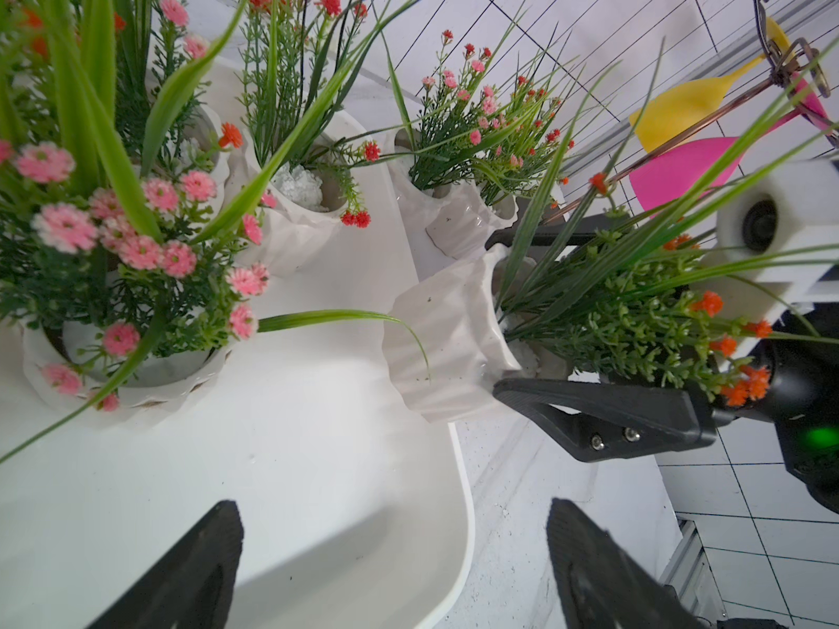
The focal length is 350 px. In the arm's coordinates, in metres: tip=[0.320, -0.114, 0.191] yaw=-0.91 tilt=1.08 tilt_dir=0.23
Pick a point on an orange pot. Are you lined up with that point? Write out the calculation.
Orange pot: pixel (449, 337)
Spot straight below the gripper: (216, 507)
Error right in the picture ~ 0.066 m
Error up in the picture ~ 0.075 m
Picture right, in the arm's axes = (cos(yaw), sin(yaw)) = (cos(-0.91), sin(-0.91)) = (0.614, -0.790)
Picture up, in the arm's axes = (-sin(yaw), cos(yaw)) = (0.790, 0.614)
Move = error right * picture right + error up * picture up = 0.066 * (0.614, -0.790) + 0.075 * (0.790, 0.614) = (0.100, -0.006) m
New position = tip + move = (0.320, -0.114) + (0.100, -0.006) = (0.420, -0.120) m
Length of the move = sqrt(0.100**2 + (-0.006)**2) = 0.100 m
Lined up (within 0.02 m)? 0.100 >= 0.02, so no
